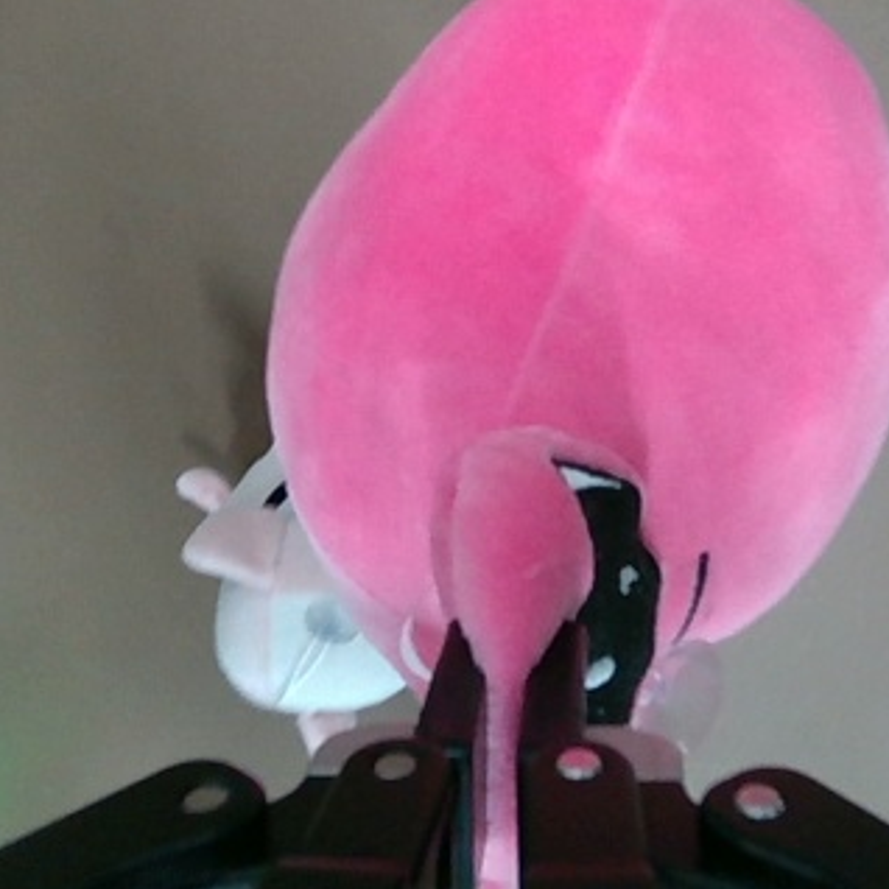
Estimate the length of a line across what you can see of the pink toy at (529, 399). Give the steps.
Real size ≈ 12.7 cm
Opposite edges: (299, 226), (786, 592)
Size in pixels = √((786 - 299)² + (592 - 226)²) = 609 px
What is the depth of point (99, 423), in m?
0.641
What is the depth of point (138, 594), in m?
0.707
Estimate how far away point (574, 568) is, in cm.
15.2
